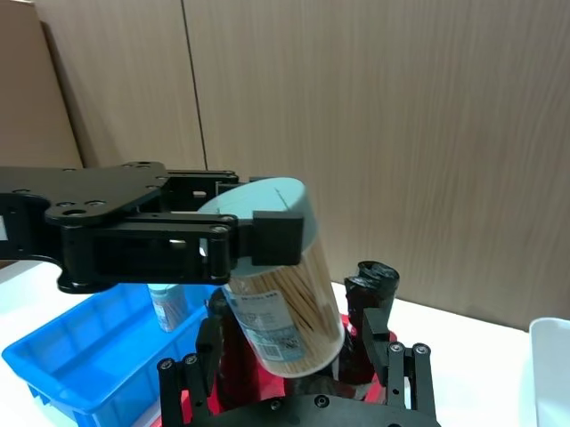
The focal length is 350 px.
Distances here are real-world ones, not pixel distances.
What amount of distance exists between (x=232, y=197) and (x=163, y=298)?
1.301 feet

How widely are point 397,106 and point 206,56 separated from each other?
337mm

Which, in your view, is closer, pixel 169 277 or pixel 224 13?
pixel 169 277

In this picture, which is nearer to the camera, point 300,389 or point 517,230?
point 300,389

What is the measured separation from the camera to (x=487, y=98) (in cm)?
42.0

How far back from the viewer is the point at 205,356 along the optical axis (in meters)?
0.126

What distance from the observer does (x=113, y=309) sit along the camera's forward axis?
53.8 centimetres

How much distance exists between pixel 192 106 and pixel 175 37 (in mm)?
118

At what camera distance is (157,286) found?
1.660ft

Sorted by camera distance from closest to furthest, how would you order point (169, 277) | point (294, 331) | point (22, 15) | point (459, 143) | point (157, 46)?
point (169, 277) → point (294, 331) → point (459, 143) → point (157, 46) → point (22, 15)

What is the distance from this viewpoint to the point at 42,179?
149mm

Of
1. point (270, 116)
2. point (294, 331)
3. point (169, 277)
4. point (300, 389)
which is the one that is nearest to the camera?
point (169, 277)

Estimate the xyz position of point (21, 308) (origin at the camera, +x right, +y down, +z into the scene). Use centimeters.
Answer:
(-46.4, 16.7, 61.5)

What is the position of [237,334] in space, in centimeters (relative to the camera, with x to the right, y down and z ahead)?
(-4.6, 12.0, 34.7)

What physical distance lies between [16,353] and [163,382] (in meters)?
0.439

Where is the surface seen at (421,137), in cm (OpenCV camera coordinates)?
(18.8, -10.4, 47.5)

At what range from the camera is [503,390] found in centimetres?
42.0

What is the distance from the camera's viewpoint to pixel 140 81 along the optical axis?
69.4cm

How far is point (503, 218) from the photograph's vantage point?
18.21 inches

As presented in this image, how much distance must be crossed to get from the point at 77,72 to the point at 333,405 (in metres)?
0.908

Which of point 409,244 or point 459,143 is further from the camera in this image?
point 409,244

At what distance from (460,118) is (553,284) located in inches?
10.01

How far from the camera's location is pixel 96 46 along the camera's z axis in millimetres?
718
